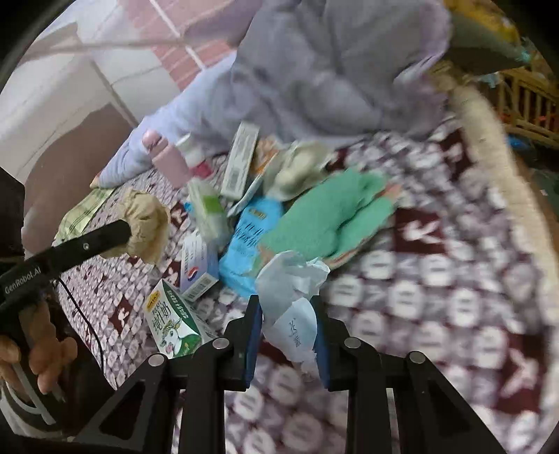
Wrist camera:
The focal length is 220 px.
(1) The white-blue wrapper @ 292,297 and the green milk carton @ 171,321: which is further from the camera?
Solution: green milk carton
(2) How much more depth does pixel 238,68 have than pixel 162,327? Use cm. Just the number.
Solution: 6.7
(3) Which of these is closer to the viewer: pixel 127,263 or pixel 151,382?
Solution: pixel 151,382
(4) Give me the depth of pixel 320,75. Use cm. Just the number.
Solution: 19.7
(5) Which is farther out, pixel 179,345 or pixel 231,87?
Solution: pixel 231,87
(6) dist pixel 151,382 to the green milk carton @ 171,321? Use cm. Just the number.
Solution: 13.5
